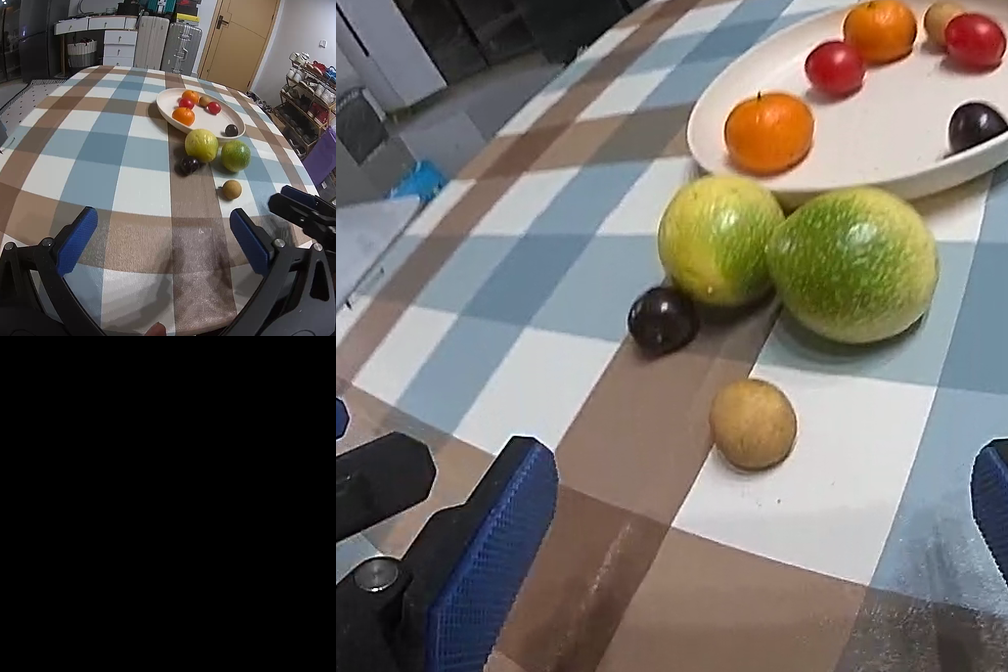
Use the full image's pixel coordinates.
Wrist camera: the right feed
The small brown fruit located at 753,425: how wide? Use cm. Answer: approximately 2.7 centimeters
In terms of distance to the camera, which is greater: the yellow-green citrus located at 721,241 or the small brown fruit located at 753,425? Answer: the yellow-green citrus
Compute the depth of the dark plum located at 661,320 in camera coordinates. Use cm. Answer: approximately 22.9 centimeters
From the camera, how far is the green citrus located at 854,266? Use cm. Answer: approximately 17.9 centimeters
